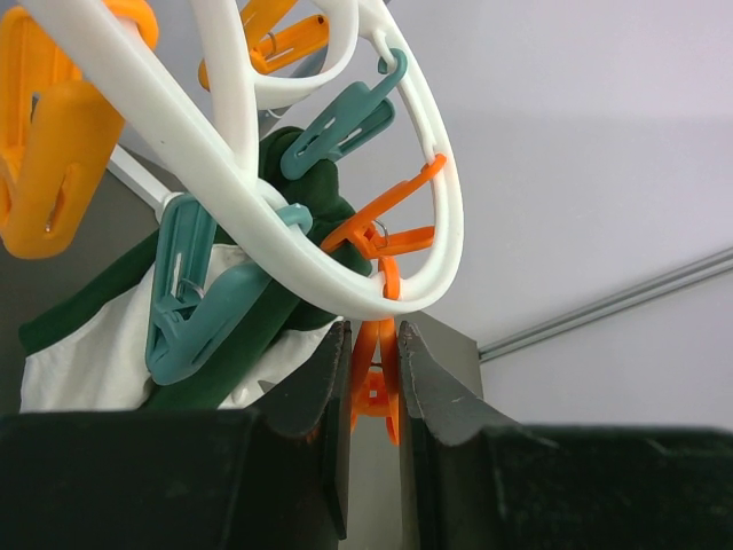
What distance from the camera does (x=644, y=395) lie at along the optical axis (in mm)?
822

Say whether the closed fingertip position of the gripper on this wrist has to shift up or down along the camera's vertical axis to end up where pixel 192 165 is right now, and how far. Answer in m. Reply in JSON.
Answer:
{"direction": "up", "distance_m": 0.043}

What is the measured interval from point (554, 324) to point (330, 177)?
0.91 meters

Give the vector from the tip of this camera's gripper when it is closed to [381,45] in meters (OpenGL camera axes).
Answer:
(0.003, 0.111, -0.028)

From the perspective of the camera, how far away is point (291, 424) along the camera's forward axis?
71 mm

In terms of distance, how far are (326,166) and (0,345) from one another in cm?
43.9

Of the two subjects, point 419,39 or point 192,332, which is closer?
point 192,332

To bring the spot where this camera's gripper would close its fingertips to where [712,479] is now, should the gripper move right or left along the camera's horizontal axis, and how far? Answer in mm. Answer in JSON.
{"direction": "right", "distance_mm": 24}

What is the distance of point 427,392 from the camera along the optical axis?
8.8cm

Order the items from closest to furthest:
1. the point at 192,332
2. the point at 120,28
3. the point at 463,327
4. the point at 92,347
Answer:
the point at 120,28 → the point at 192,332 → the point at 92,347 → the point at 463,327

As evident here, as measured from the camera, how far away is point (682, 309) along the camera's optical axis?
83.5 cm

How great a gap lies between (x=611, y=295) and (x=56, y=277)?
0.95m

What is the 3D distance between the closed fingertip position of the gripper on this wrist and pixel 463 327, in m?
0.94

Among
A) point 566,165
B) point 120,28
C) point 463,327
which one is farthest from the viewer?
point 463,327

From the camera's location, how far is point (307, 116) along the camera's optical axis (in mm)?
600

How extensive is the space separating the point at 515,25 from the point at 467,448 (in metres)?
0.57

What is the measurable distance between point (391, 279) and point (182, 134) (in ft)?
0.22

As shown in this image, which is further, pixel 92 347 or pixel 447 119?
pixel 447 119

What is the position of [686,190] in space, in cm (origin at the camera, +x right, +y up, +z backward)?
(49.5, 13.4, -69.7)

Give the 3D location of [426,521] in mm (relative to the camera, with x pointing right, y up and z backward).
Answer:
(8, -37, -67)

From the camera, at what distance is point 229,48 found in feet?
0.34

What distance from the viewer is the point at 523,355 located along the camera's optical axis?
1.05m

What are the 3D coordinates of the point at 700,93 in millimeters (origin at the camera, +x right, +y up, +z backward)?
(422, 234, -569)

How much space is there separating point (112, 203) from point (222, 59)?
0.58 metres

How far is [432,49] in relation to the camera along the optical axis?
52.6cm

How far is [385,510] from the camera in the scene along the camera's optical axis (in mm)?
693

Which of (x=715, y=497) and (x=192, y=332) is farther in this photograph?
(x=192, y=332)
